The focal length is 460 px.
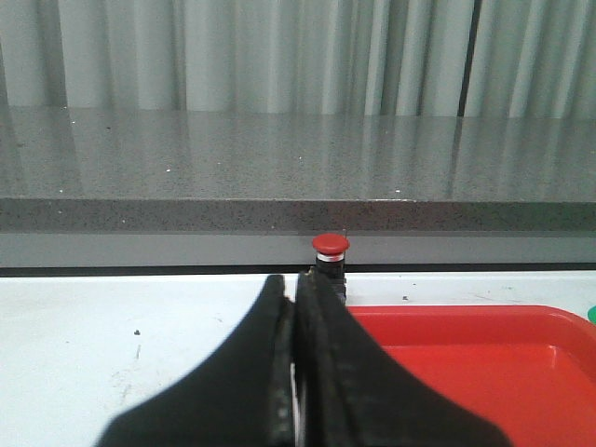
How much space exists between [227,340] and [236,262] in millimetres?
478

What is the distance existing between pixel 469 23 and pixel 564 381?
0.82 m

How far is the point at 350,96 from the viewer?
101.5cm

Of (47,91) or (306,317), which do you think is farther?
(47,91)

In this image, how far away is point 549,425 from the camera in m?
0.34

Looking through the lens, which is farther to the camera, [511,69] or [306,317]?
[511,69]

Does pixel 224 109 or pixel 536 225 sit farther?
pixel 224 109

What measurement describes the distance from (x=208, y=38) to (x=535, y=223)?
715 mm

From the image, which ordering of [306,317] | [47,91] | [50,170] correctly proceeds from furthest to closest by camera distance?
[47,91] → [50,170] → [306,317]

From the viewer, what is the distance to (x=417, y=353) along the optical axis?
41.5 cm

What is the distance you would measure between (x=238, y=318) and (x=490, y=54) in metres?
0.88

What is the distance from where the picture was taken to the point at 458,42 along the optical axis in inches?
39.34

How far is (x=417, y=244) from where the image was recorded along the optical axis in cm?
56.0

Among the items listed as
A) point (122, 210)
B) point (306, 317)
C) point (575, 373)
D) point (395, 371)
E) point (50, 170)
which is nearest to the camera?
point (395, 371)

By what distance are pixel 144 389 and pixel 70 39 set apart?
2.736ft

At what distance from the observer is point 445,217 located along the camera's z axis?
541 millimetres

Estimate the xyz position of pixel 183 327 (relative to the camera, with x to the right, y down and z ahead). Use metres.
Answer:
(-0.112, 0.122, 0.448)

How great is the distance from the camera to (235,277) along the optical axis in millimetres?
545

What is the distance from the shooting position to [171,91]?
39.81 inches

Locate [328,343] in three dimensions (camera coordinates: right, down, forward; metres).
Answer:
(0.005, 0.025, 0.083)

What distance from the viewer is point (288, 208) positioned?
52.4cm

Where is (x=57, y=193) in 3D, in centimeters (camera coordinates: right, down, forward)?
(-27.1, -1.1, 51.7)

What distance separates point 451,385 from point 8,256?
49.2 cm
